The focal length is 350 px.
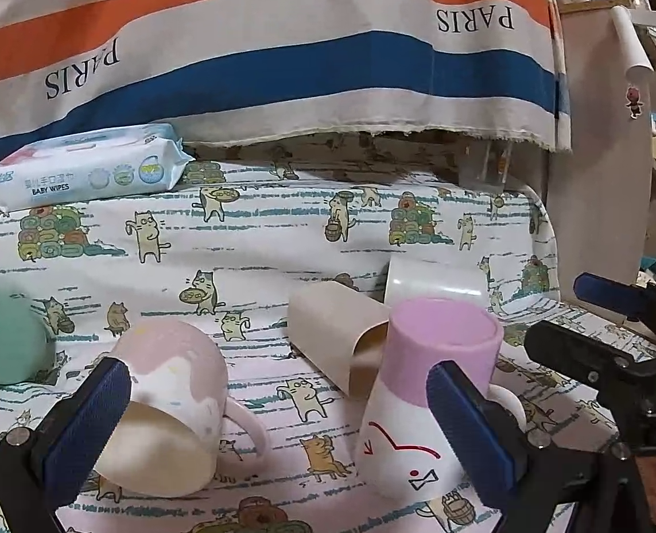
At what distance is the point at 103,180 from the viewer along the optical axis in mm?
265

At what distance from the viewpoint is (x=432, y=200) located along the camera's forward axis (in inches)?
16.71

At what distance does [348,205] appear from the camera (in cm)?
37.4

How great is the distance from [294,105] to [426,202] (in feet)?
0.64

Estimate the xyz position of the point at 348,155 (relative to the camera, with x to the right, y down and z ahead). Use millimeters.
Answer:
(34, -170, 527)

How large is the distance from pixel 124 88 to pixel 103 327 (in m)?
0.27

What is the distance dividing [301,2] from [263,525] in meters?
0.46

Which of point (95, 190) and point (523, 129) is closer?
point (95, 190)

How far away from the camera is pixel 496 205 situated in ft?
1.58

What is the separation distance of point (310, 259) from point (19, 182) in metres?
0.31

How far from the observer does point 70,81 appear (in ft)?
0.96

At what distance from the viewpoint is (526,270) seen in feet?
1.80

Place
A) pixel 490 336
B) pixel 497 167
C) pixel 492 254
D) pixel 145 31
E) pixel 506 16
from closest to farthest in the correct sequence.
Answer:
1. pixel 490 336
2. pixel 145 31
3. pixel 506 16
4. pixel 497 167
5. pixel 492 254

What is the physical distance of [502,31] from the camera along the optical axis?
1.111ft

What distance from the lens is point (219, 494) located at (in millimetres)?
170

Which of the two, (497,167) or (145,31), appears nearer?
(145,31)

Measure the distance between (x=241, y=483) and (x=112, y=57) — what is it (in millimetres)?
427

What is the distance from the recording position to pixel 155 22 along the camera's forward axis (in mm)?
284

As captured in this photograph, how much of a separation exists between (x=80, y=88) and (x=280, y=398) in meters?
0.40

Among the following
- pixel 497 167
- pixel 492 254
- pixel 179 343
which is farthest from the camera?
pixel 492 254

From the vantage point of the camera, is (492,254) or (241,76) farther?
(492,254)

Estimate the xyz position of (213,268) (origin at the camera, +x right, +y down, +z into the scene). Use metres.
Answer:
(-0.112, 0.002, 0.335)

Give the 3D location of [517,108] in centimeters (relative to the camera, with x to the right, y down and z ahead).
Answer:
(24.8, -19.3, 36.8)
